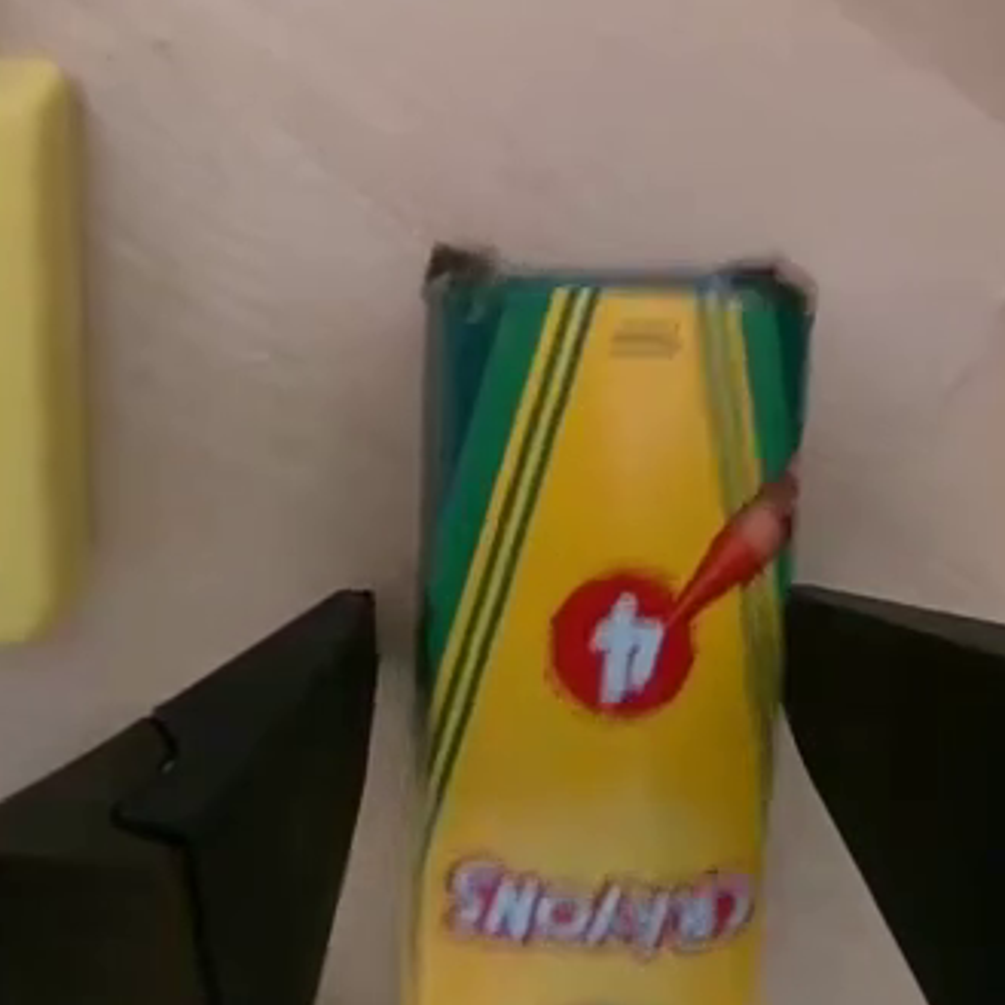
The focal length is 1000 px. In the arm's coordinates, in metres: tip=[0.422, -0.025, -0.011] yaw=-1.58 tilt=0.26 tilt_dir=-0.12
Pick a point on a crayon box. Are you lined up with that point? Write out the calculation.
Crayon box: pixel (609, 682)
Where the gripper would land: (594, 635)
Gap right in the image: about -0.001 m
Gap up in the image: about 0.000 m
Image right, in the arm's axes = (cos(yaw), sin(yaw)) = (cos(-1.58), sin(-1.58)) = (-0.009, -1.000)
Image up, in the arm's axes = (-sin(yaw), cos(yaw)) = (1.000, -0.009)
Move = gap right * image right + gap up * image up = -0.001 * (-0.009, -1.000) + 0.000 * (1.000, -0.009) = (0.000, 0.001) m
Goal = tip + move = (0.422, -0.025) + (0.000, 0.001) = (0.422, -0.024) m
Distance to move = sqrt(0.000^2 + 0.001^2) = 0.001 m
Lined up (within 0.02 m)? 0.001 < 0.02, so yes
